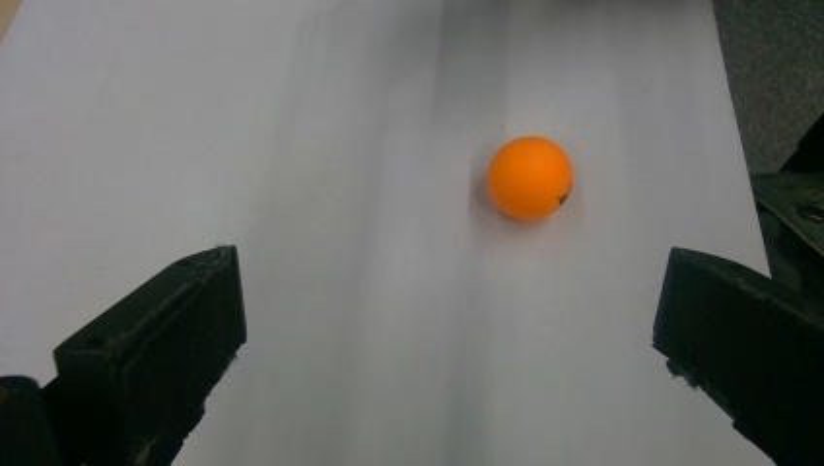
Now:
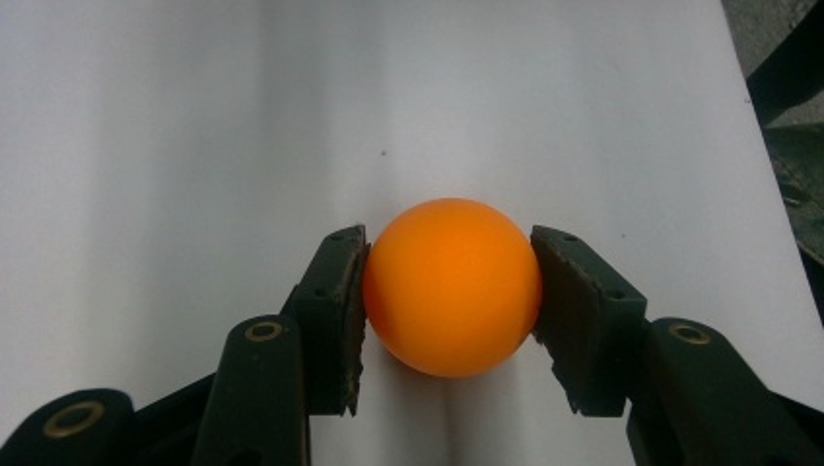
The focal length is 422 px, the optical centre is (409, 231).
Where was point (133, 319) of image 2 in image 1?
[357, 191]
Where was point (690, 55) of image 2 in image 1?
[698, 86]
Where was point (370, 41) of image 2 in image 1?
[499, 67]
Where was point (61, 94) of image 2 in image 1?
[333, 82]
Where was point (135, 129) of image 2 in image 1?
[368, 101]
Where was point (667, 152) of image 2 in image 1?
[673, 139]
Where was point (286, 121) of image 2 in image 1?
[448, 104]
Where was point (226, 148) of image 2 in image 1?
[414, 114]
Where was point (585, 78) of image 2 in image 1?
[626, 95]
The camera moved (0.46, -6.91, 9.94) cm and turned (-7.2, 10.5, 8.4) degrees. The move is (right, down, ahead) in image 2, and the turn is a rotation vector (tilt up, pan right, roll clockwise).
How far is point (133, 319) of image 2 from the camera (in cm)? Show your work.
In image 1: (357, 191)
Lens distortion: small
Without the rotation = (357, 191) rotated by (7.2, -10.5, -8.4) degrees = (264, 148)
Disparity in y = 148 − 319 = -171 px
Pixels from centre = 148 − 231 = -83 px
Depth = (focal length × move down − pixels from centre × move ahead) ÷ disparity = (422 × (-6.91) − (-83) × 9.94) ÷ (-171) = (-2916.02 − (-825.02)) ÷ (-171) = -2091 ÷ (-171) = 12.2 cm
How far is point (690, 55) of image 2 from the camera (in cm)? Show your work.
In image 1: (698, 86)
Lens distortion: small
Without the rotation = (698, 86) rotated by (7.2, -10.5, -8.4) degrees = (582, 7)
Disparity in x = 582 − 690 = -108 px
Pixels from centre = 582 − 409 = 173 px
Depth = (focal length × move right − pixels from centre × move ahead) ÷ disparity = (422 × 0.46 − 173 × 9.94) ÷ (-108) = (194.12 − 1719.62) ÷ (-108) = -1525.5 ÷ (-108) = 14.1 cm
